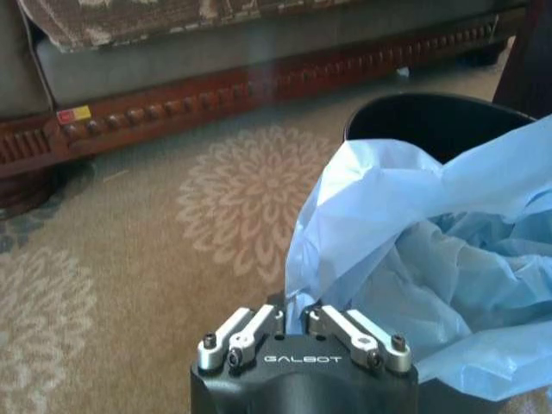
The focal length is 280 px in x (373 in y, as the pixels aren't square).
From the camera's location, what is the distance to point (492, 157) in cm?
19.1

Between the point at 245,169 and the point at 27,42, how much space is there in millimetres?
444

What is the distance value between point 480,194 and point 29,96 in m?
0.711

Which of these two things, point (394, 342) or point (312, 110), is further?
point (312, 110)

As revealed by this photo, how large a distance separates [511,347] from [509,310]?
2.8 cm

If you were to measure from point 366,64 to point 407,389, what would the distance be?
848 mm

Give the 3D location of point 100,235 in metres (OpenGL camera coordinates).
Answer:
(-0.371, -0.040, -0.574)

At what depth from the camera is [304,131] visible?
834 millimetres

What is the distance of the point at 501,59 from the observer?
1.190 m

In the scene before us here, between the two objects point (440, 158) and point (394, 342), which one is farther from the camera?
point (440, 158)

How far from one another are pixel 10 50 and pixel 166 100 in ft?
0.839

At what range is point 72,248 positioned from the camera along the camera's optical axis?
21.69 inches

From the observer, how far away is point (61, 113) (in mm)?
552

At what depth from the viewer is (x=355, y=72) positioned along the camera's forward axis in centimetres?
83.4

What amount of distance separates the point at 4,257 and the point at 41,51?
30.2 centimetres

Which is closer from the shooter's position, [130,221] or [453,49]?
[130,221]

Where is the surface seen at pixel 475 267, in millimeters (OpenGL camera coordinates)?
(124, -28, -179)

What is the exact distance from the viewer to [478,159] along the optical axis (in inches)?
7.51

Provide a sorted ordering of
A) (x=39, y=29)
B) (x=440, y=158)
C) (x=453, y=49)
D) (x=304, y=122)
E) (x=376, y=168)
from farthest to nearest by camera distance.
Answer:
1. (x=453, y=49)
2. (x=304, y=122)
3. (x=39, y=29)
4. (x=440, y=158)
5. (x=376, y=168)

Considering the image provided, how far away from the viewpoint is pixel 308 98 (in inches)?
38.06

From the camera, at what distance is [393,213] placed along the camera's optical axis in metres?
0.181

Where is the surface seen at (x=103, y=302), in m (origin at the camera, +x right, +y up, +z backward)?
(-0.300, -0.118, -0.473)

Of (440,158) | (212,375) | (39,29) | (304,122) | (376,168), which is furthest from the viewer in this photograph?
(304,122)
